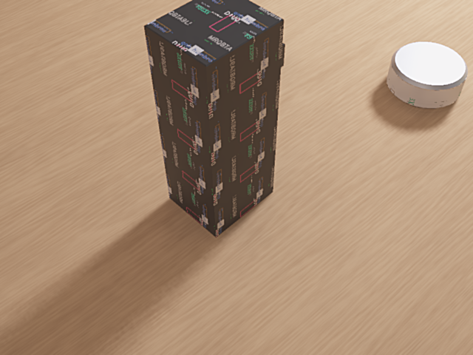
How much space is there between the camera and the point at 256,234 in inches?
21.48

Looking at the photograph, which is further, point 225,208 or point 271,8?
point 271,8

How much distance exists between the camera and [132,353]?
0.47 metres

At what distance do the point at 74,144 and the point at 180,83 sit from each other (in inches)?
9.35

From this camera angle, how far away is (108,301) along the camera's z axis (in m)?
0.50

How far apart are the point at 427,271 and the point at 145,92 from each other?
36.8 centimetres

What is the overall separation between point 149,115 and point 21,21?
10.31 inches

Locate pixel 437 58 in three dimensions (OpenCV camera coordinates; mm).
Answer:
(228, -135, 660)

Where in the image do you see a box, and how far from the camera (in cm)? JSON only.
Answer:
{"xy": [217, 105], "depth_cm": 42.6}

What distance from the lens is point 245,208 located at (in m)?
0.55

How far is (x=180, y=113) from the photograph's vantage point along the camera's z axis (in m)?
0.46

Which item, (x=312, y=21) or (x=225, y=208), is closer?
(x=225, y=208)

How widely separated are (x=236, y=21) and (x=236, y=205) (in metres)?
0.18

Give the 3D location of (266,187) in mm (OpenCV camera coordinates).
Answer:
(29, 10, 561)

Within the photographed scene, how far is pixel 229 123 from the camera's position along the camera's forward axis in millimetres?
451

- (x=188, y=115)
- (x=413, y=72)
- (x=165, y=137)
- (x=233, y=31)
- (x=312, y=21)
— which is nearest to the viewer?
(x=233, y=31)

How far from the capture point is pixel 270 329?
0.48 metres

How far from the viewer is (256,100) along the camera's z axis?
1.512 ft
